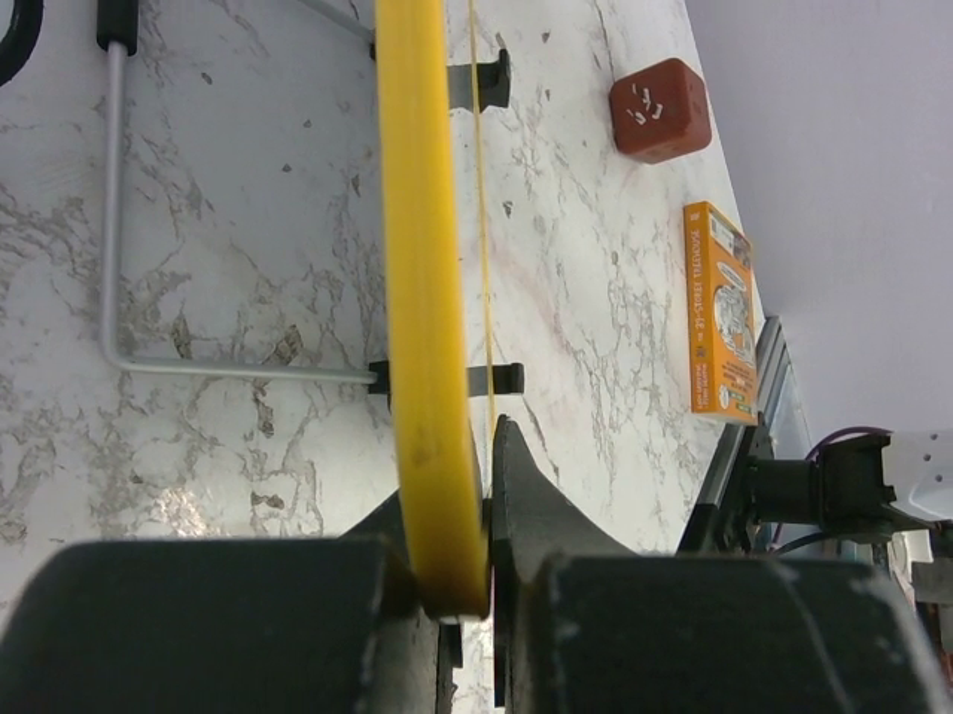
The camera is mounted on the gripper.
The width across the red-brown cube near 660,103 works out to 7 cm.
